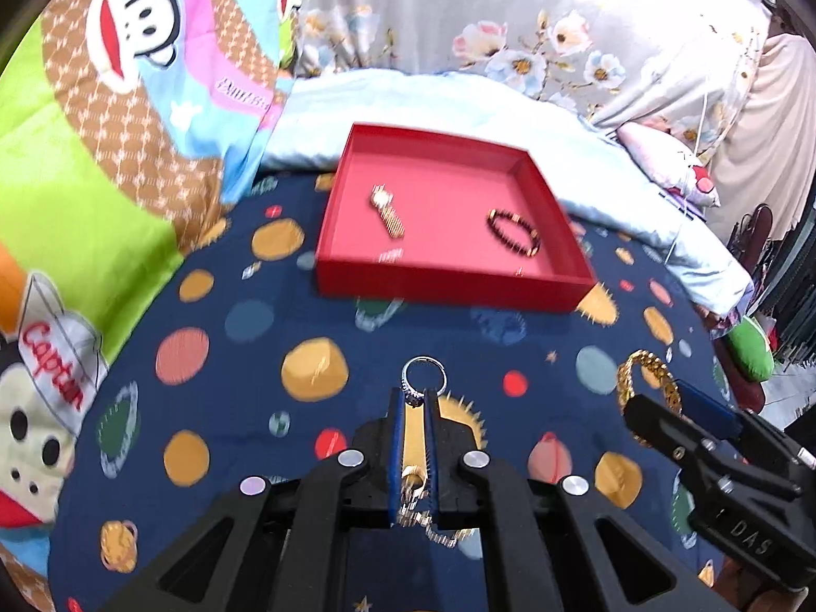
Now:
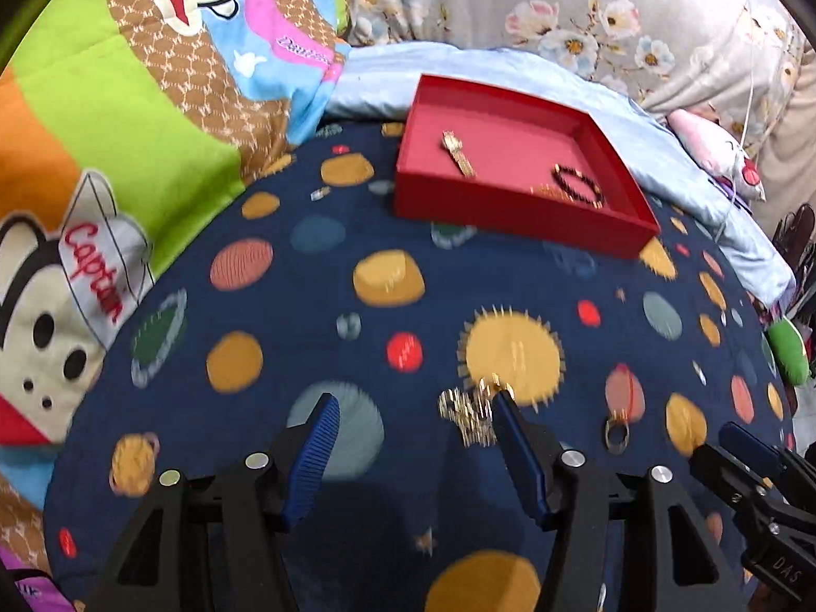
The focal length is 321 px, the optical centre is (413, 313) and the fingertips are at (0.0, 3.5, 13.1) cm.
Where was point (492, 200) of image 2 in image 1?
[416, 277]
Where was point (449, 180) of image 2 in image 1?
[370, 264]
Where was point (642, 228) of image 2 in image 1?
[576, 285]
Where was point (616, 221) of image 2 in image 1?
[546, 283]
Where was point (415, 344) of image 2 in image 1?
[340, 440]
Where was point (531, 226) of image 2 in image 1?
[458, 295]
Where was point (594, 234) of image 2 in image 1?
[524, 295]
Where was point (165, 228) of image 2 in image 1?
[111, 315]
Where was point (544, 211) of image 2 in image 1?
[470, 281]
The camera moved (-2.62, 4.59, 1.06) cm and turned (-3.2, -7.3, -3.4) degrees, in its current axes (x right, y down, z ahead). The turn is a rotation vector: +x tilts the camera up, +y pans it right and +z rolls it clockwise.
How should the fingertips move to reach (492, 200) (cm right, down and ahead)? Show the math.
In image 1: (416, 277)
Lens distortion: too large to triangulate
Depth ≈ 22.5 cm
Right of the camera ≈ 5.9 cm
Down from the camera ≈ -8.5 cm
Offset = (right, down, depth) − fingertips = (5.9, -8.5, 22.5) − (0.0, 3.5, 13.1) = (5.9, -12.0, 9.4) cm
If I closed now, would that point be between the fingertips? no
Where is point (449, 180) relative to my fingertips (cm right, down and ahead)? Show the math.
In image 1: (370, 264)
Lens distortion: too large to triangulate
Depth ≈ 21.5 cm
Right of the camera ≈ 2.6 cm
Down from the camera ≈ -9.5 cm
Offset = (right, down, depth) − fingertips = (2.6, -9.5, 21.5) − (0.0, 3.5, 13.1) = (2.6, -13.0, 8.4) cm
If I closed now, would that point be between the fingertips? no
